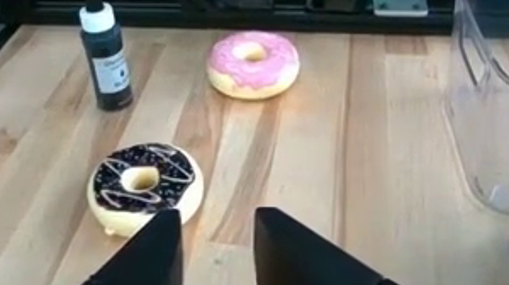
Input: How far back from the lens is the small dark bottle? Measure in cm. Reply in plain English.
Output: The camera is separated from the small dark bottle by 45.3 centimeters.
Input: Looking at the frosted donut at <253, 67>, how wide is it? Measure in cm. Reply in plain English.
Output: The true width of the frosted donut at <253, 67> is 8.0 centimeters.
